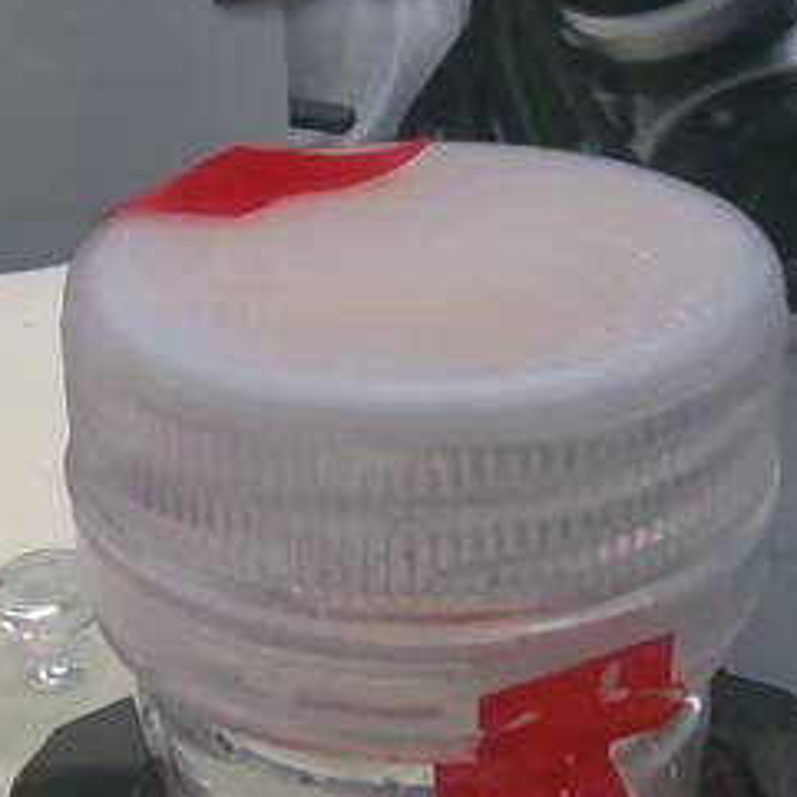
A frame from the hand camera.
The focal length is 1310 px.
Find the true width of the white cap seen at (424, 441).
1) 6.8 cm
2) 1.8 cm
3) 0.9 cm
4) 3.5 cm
4)
